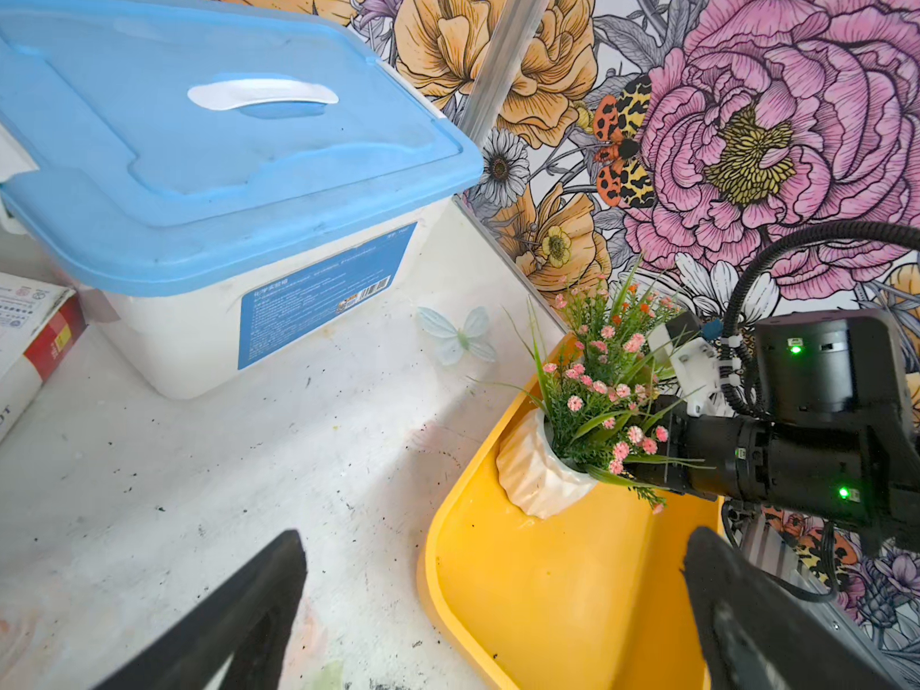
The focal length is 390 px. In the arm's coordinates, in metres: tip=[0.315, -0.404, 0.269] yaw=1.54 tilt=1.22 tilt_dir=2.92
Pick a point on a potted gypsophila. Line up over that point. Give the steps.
Potted gypsophila: at (590, 429)
Where the gripper would land: (333, 642)
Offset right in the image ~ 0.152 m
Offset up in the image ~ 0.129 m
Image right, in the arm's axes = (cos(yaw), sin(yaw)) = (cos(1.54), sin(1.54)) = (0.031, 1.000)
Image up, in the arm's axes = (-sin(yaw), cos(yaw)) = (-1.000, 0.031)
Move = offset right * image right + offset up * image up = 0.152 * (0.031, 1.000) + 0.129 * (-1.000, 0.031) = (-0.124, 0.156) m
New position = tip + move = (0.315, -0.404) + (-0.124, 0.156) = (0.191, -0.248) m
Distance to move = sqrt((-0.124)**2 + 0.156**2) = 0.199 m
Lined up already (within 0.02 m)? 0.199 >= 0.02, so no
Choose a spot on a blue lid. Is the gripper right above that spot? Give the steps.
Blue lid: at (184, 188)
Where the gripper would land: (333, 642)
Offset right in the image ~ -0.151 m
Offset up in the image ~ 0.172 m
Image right, in the arm's axes = (cos(yaw), sin(yaw)) = (cos(1.54), sin(1.54)) = (0.031, 1.000)
Image up, in the arm's axes = (-sin(yaw), cos(yaw)) = (-1.000, 0.031)
Move = offset right * image right + offset up * image up = -0.151 * (0.031, 1.000) + 0.172 * (-1.000, 0.031) = (-0.177, -0.146) m
New position = tip + move = (0.315, -0.404) + (-0.177, -0.146) = (0.138, -0.550) m
Distance to move = sqrt((-0.177)**2 + (-0.146)**2) = 0.229 m
Lined up (within 0.02 m)? 0.229 >= 0.02, so no
